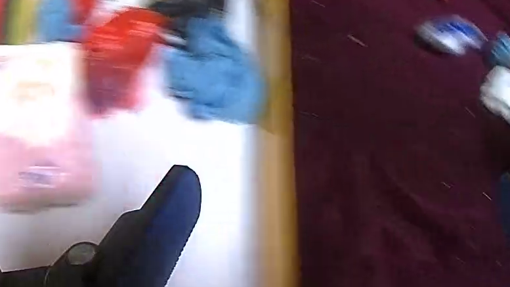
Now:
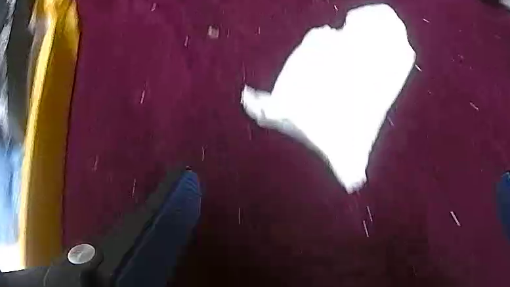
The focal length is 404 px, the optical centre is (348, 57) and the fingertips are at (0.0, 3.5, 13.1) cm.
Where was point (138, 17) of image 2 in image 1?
[303, 5]
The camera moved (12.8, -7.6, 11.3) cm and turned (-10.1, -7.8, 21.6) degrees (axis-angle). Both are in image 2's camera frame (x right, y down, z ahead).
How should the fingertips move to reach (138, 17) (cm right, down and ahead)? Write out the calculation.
In image 1: (303, 5)
Lens distortion: too large to triangulate
Depth ≈ 25.7 cm
Right of the camera ≈ -14.8 cm
Down from the camera ≈ -2.8 cm
From the fingertips = (right, down, depth) − fingertips = (-14.8, -2.8, 25.7) − (0.0, 3.5, 13.1) = (-14.8, -6.3, 12.6) cm
Would the fingertips close on that exact spot? no
